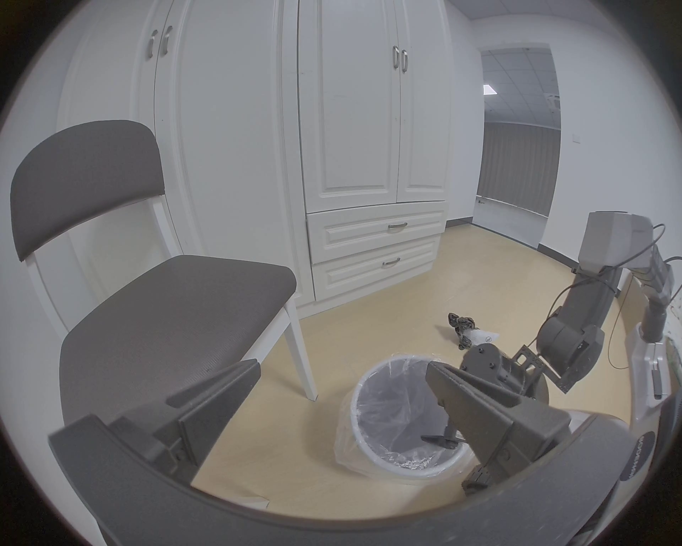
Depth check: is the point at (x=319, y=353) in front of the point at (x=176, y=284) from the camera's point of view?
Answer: no
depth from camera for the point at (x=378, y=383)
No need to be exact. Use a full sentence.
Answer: The distance from the camera to the point at (x=378, y=383) is 32 cm.
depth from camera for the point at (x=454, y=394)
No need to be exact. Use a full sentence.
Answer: The point at (x=454, y=394) is at a depth of 6 cm.
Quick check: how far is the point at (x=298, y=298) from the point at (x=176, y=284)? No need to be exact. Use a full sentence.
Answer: The direct distance between the point at (x=298, y=298) and the point at (x=176, y=284) works out to 50 cm.
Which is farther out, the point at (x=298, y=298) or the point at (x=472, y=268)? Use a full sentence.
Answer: In this photo, of the point at (x=298, y=298) and the point at (x=472, y=268), the more distant one is the point at (x=472, y=268).
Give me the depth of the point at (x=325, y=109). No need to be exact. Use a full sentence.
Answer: The distance between the lens and the point at (x=325, y=109) is 44 cm.
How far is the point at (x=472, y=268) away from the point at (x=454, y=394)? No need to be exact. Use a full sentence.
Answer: The distance of the point at (x=472, y=268) from the point at (x=454, y=394) is about 139 cm.
